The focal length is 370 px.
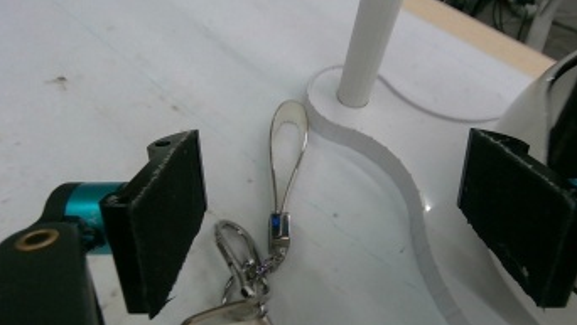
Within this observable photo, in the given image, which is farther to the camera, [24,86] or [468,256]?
[24,86]

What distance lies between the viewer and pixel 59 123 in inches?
8.39

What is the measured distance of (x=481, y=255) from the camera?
16.7cm

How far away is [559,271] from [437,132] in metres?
0.151

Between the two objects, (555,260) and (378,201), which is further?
(378,201)

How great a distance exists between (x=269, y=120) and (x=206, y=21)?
11.0cm

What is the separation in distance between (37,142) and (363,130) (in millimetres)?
180

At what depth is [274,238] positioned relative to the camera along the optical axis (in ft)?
0.536

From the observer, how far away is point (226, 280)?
16.7 cm

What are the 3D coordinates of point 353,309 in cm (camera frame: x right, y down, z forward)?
(3.0, 6.7, 16.3)

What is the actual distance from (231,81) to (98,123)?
0.084m

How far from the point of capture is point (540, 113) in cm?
11.9

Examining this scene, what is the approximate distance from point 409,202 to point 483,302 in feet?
0.193

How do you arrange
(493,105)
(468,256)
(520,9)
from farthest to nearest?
1. (520,9)
2. (493,105)
3. (468,256)

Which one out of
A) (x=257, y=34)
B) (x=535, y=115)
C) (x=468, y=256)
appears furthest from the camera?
(x=257, y=34)

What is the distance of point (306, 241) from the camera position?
0.594ft

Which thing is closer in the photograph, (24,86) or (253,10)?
(24,86)

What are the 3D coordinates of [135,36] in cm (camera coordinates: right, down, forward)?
(-10.7, -8.9, 26.5)

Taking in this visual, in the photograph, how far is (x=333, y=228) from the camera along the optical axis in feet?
0.611

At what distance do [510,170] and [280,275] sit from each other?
0.372 feet

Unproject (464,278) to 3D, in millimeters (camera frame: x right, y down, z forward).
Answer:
(80, 53, 161)

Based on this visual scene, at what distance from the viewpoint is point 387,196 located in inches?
7.85

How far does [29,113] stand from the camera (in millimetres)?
216
